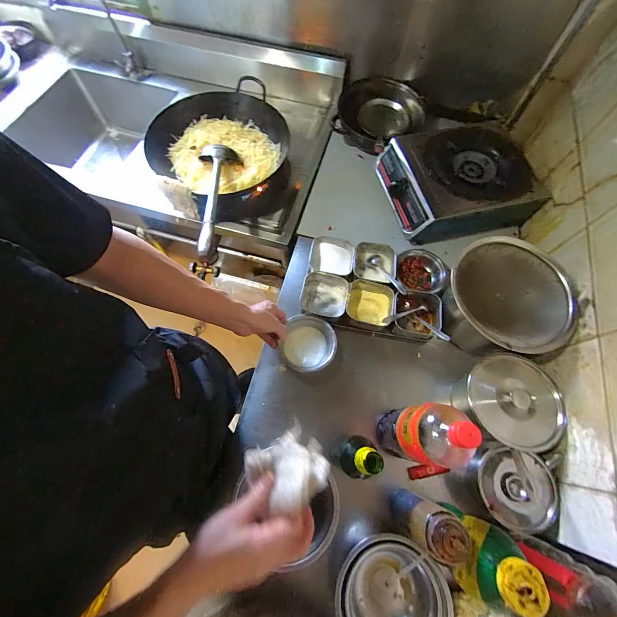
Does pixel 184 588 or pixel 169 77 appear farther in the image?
pixel 169 77

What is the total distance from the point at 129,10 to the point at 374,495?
1.74m

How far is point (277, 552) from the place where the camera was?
0.35m

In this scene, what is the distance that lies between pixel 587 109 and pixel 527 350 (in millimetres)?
642

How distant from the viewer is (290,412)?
0.65 meters

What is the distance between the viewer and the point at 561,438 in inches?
21.47

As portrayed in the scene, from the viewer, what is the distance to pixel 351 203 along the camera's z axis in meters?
0.90

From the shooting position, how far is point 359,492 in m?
0.64

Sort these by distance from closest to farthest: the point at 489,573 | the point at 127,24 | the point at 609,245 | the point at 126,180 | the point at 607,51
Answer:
1. the point at 489,573
2. the point at 609,245
3. the point at 607,51
4. the point at 127,24
5. the point at 126,180

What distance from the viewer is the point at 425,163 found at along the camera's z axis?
86.9 centimetres

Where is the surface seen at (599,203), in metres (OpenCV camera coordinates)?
(0.596, -0.216, 0.609)

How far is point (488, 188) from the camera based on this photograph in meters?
0.82

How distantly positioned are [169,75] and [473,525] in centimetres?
161.7

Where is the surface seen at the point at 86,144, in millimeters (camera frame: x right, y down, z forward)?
(-1074, -795, 1440)

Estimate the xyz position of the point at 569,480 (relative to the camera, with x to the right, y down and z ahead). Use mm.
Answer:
(455, 301, 518)

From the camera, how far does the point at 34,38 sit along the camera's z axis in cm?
119.7

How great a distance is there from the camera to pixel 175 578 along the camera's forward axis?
302mm

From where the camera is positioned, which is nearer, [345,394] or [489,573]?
[489,573]

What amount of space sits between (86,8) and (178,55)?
40.2cm

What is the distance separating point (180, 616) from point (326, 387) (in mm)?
433

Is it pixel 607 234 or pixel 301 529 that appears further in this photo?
pixel 607 234

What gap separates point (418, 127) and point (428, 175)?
355 millimetres

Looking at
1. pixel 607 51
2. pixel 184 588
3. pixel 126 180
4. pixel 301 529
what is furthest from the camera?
pixel 126 180
